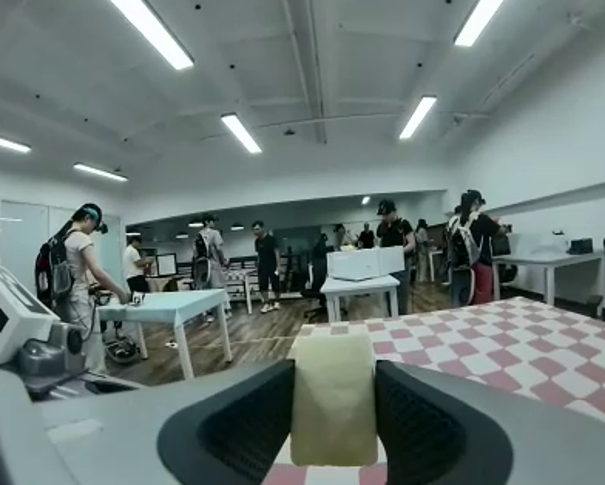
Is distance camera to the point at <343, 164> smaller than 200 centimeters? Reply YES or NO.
NO
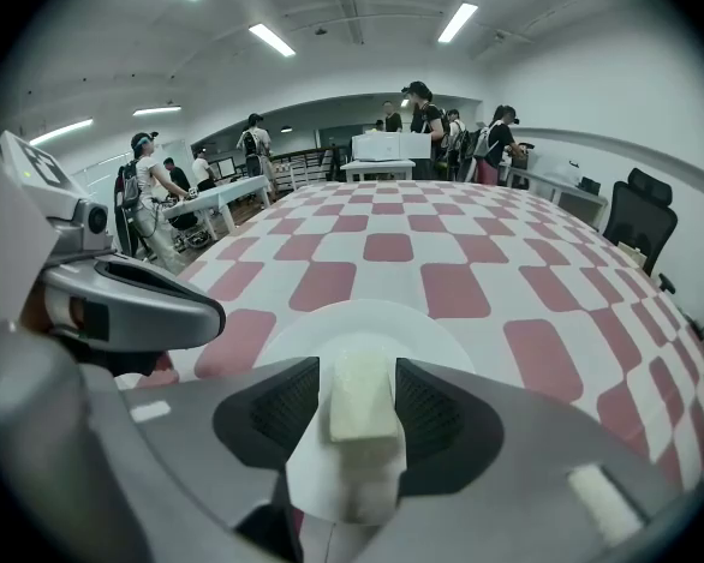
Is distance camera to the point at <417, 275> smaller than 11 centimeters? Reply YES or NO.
NO
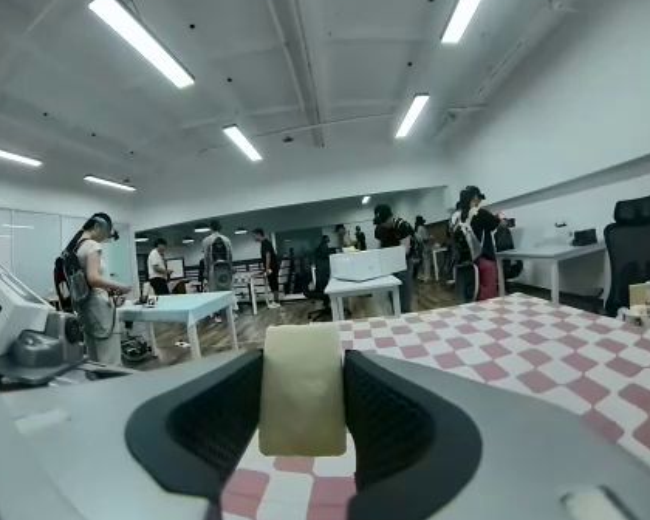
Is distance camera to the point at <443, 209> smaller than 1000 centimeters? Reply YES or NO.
YES
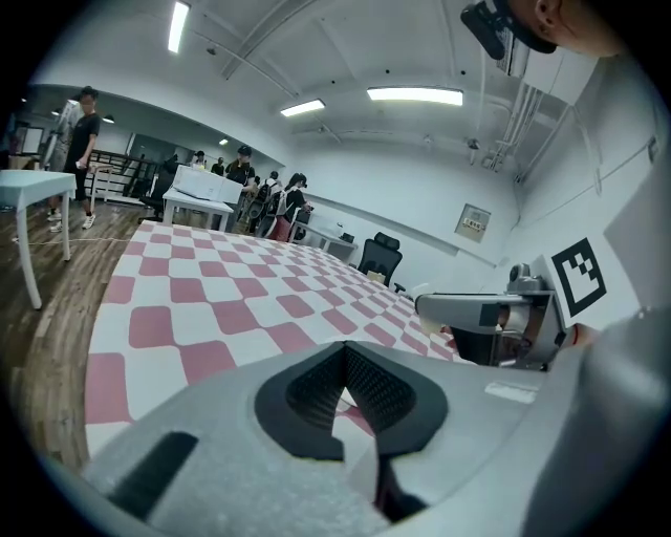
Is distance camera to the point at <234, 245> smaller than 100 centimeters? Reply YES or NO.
YES
